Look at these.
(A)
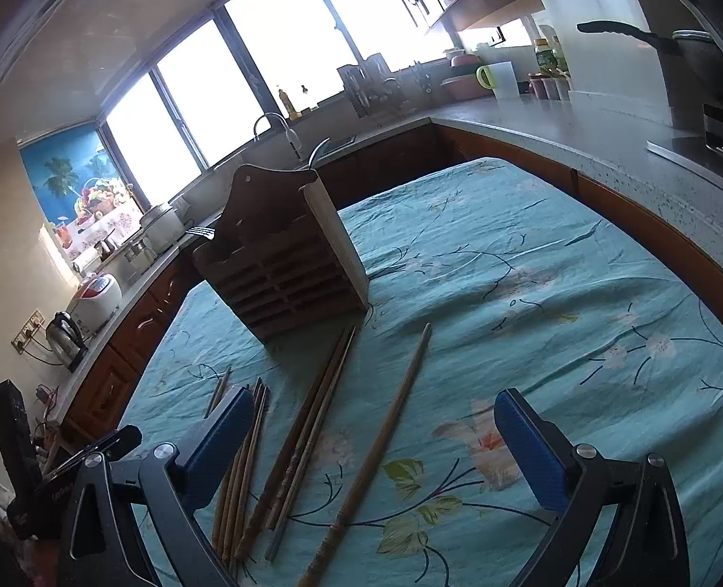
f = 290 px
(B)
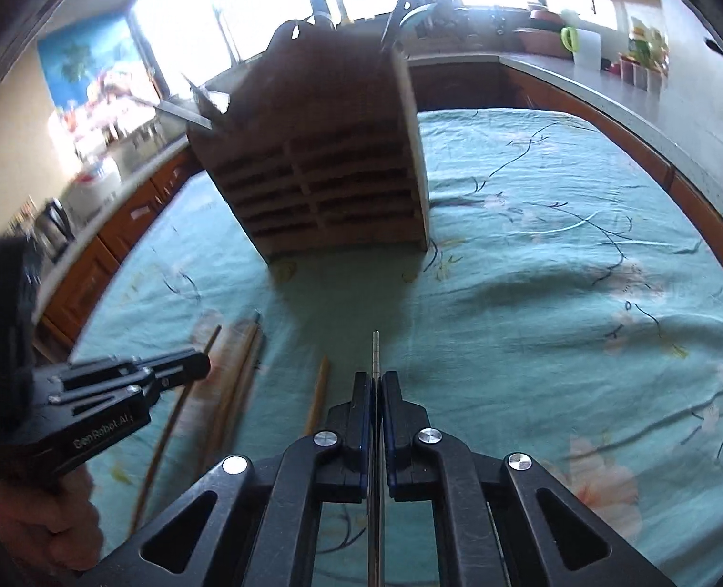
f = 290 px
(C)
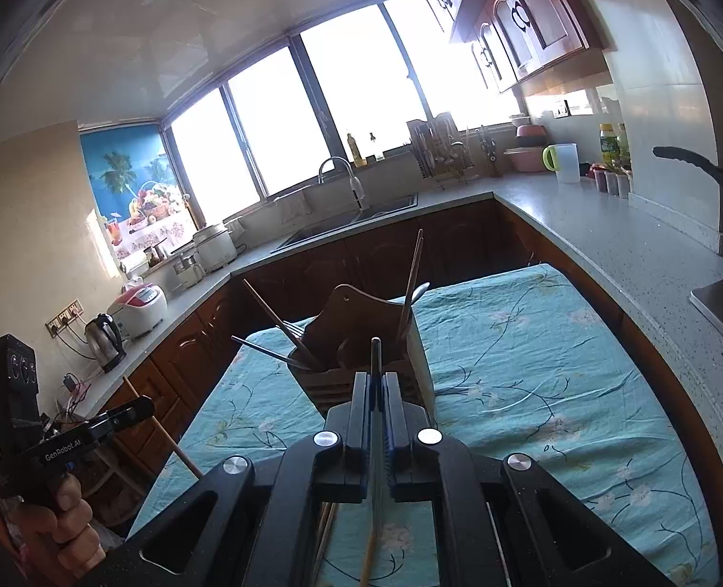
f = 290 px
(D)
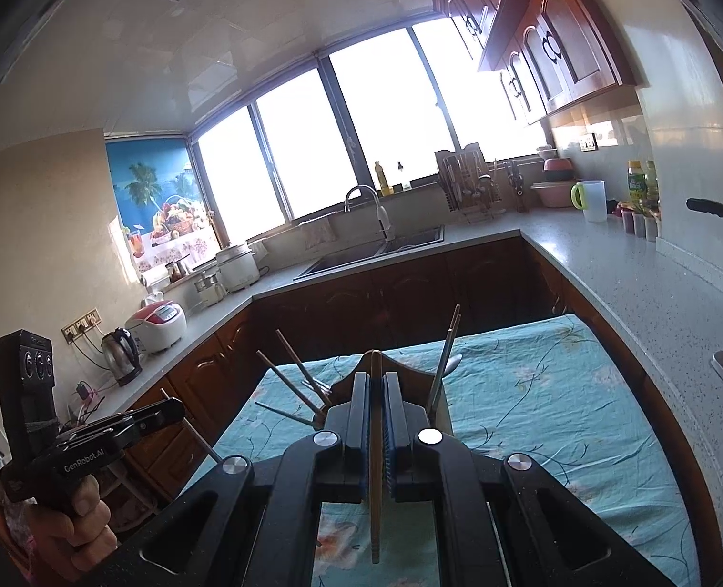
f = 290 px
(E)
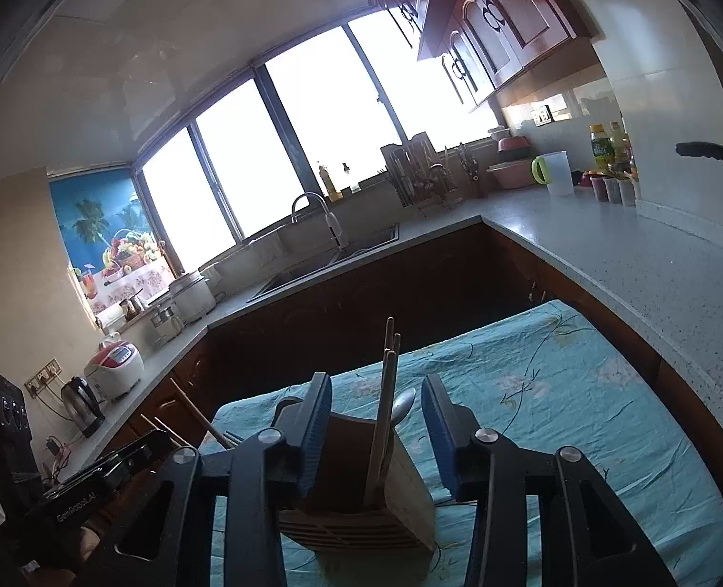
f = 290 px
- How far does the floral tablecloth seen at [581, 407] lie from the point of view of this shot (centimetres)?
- roughly 23.5 cm
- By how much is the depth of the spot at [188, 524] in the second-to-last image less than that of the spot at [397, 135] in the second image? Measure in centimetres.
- 9.0 cm
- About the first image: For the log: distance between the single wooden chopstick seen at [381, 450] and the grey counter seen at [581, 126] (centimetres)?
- roughly 53.9 cm
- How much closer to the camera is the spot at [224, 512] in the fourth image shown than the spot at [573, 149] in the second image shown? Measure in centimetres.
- 18.7 cm
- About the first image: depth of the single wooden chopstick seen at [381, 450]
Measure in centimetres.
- roughly 16.2 cm
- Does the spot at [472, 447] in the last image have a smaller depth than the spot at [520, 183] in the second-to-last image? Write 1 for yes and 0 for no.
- 1
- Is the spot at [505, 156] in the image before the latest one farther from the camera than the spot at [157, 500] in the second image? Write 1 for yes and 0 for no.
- 1
